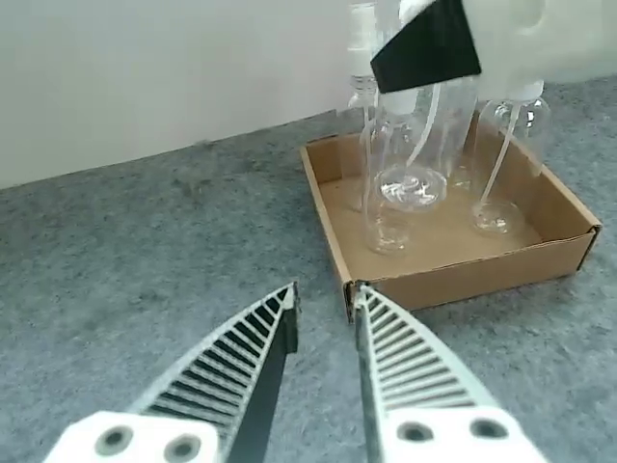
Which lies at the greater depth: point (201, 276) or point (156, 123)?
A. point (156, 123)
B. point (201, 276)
A
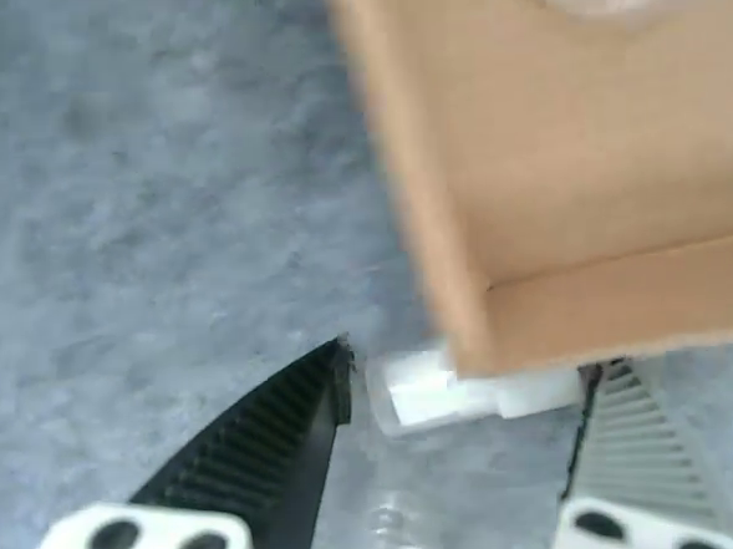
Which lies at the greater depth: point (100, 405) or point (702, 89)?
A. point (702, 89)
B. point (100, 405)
B
